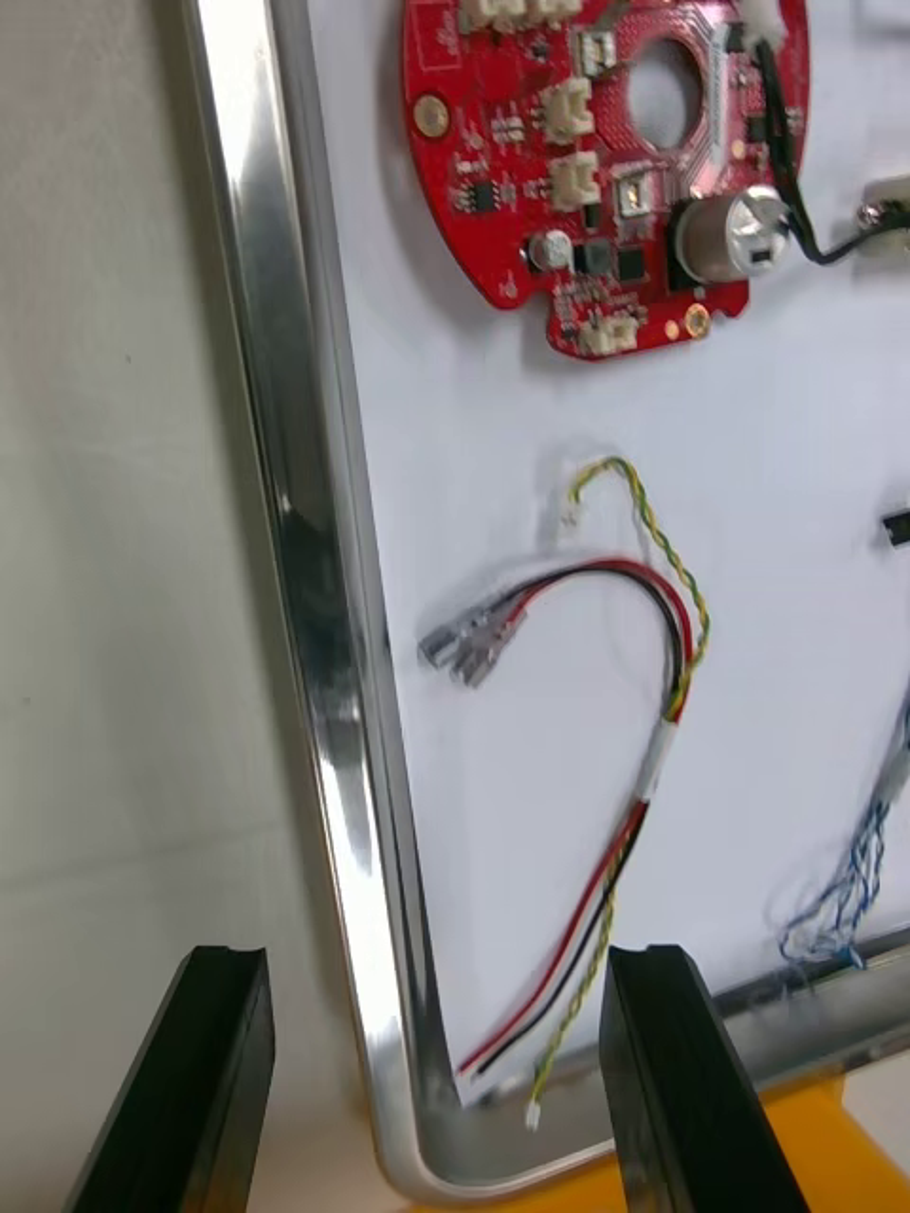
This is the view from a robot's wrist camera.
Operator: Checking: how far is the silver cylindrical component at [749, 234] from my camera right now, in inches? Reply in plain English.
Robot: The silver cylindrical component at [749, 234] lies at roughly 5.7 in from the camera.
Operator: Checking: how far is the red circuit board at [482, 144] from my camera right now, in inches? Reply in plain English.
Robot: The red circuit board at [482, 144] lies at roughly 5.3 in from the camera.
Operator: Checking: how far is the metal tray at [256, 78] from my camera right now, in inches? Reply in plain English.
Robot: The metal tray at [256, 78] lies at roughly 4.9 in from the camera.
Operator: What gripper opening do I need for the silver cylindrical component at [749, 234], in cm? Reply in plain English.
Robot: The width across the silver cylindrical component at [749, 234] works out to 2.2 cm.
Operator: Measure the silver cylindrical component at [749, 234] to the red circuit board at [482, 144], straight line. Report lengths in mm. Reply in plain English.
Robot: The silver cylindrical component at [749, 234] and the red circuit board at [482, 144] are 55 mm apart.
